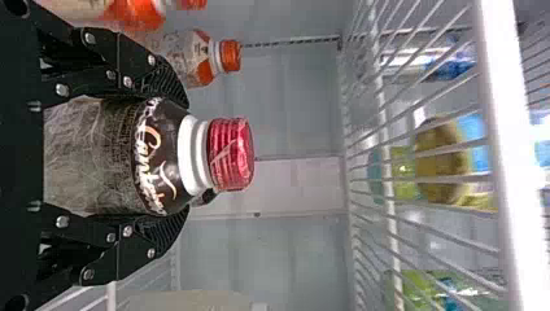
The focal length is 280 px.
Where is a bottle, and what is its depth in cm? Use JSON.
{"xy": [138, 158], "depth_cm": 13.2}
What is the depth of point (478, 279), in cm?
13.3
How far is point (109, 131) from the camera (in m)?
0.138
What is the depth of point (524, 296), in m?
0.108
